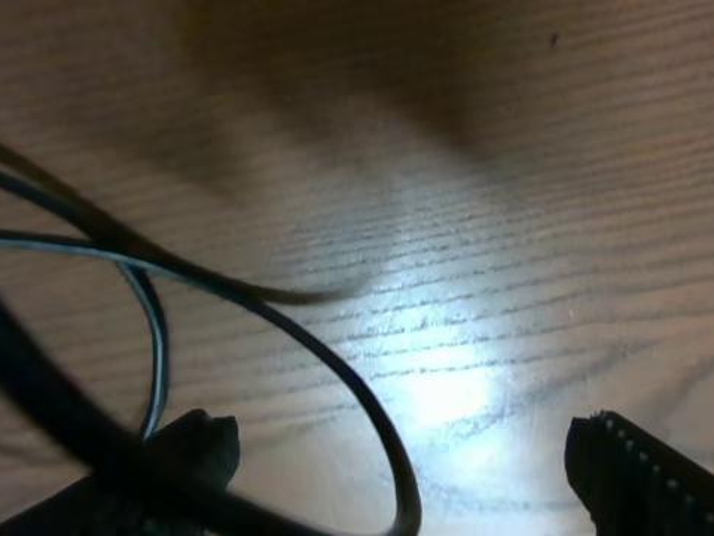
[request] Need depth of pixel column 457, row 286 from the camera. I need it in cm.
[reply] 15.7
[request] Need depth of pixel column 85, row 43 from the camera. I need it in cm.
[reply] 13.3
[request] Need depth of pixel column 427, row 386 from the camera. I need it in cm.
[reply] 17.0
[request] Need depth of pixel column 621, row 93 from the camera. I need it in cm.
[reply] 13.4
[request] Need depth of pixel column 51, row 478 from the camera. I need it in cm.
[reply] 18.4
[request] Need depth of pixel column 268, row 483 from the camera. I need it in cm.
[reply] 18.5
